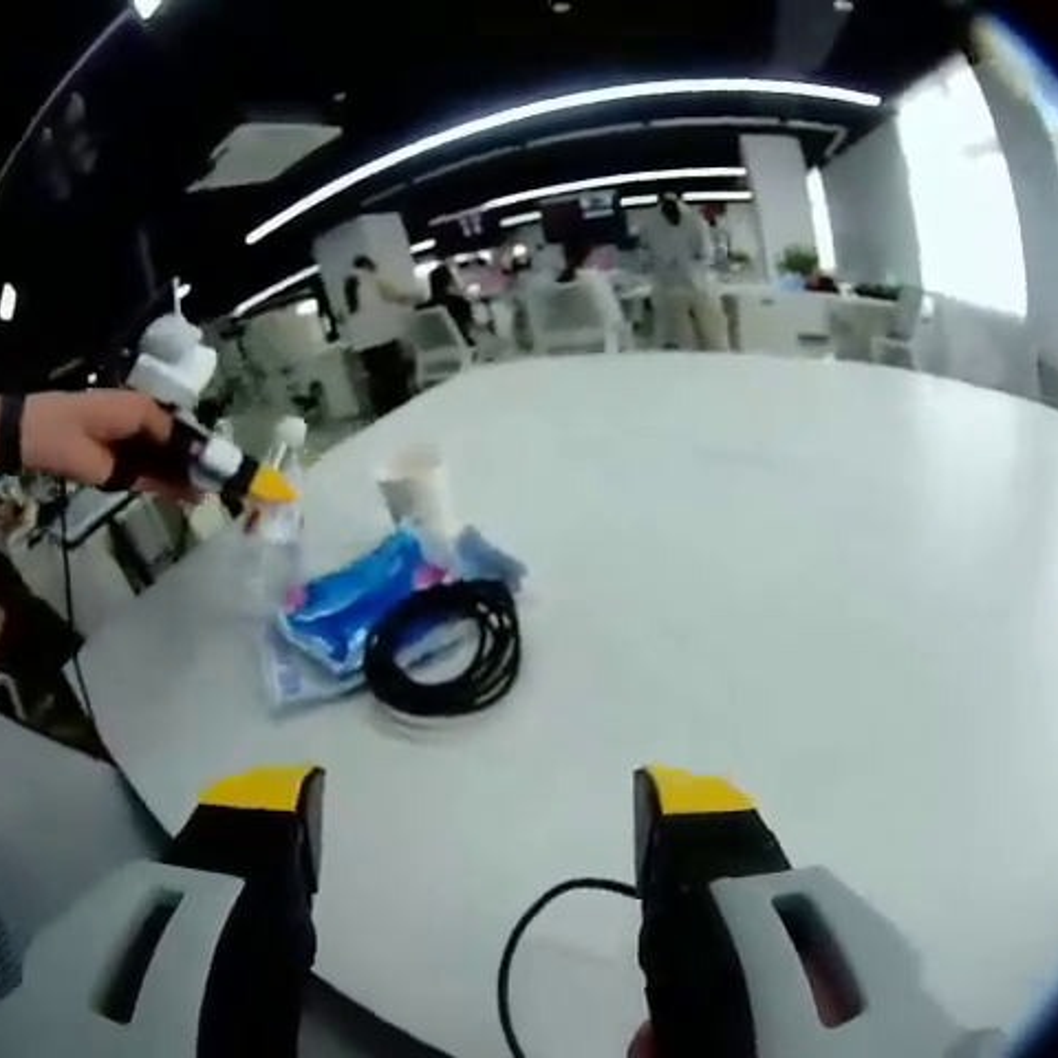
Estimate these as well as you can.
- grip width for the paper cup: 5.8 centimeters
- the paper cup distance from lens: 40.1 centimeters
